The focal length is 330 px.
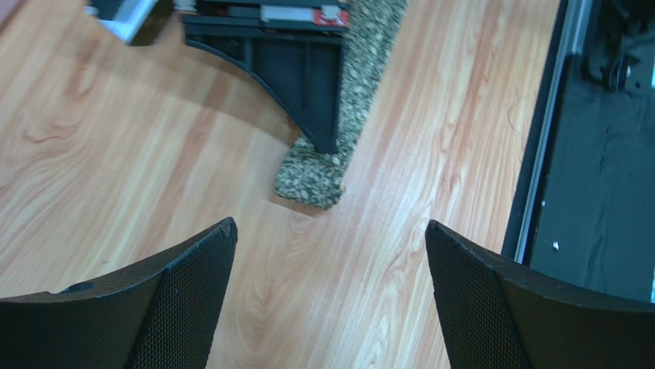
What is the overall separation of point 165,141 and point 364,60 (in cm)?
17.0

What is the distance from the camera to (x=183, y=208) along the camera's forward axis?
0.803 ft

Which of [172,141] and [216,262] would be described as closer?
[216,262]

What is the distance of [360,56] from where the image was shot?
27.1 centimetres

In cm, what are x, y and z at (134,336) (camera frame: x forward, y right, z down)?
(7.3, -4.4, 3.3)

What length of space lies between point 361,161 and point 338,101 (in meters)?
0.063

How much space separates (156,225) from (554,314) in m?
0.246

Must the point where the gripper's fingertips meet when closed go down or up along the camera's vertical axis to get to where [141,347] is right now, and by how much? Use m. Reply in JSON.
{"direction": "down", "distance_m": 0.019}

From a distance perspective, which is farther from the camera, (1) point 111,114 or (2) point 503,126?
(2) point 503,126

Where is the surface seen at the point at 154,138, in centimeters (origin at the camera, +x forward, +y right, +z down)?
(25.0, -13.5, -3.7)

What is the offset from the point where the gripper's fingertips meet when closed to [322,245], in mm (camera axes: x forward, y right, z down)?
(107, -7, 26)

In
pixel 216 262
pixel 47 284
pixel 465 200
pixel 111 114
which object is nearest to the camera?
pixel 216 262

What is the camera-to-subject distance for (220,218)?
0.813ft

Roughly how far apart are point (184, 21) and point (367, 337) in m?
0.247

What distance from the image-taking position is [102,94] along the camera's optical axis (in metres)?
0.249

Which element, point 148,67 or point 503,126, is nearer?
point 148,67

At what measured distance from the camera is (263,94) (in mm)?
269

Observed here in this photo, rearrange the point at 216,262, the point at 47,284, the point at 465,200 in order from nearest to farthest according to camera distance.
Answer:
the point at 216,262 → the point at 47,284 → the point at 465,200

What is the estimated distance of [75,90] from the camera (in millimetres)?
246

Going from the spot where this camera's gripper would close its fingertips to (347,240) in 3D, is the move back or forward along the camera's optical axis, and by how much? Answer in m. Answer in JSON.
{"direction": "forward", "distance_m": 0.111}

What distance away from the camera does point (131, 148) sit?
0.246 metres

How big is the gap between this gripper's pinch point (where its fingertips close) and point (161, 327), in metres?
0.080

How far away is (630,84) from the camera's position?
321mm

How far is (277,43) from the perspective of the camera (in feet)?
0.697

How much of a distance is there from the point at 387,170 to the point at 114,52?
0.769 ft

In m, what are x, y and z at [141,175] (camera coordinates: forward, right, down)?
(0.244, -0.141, -0.009)
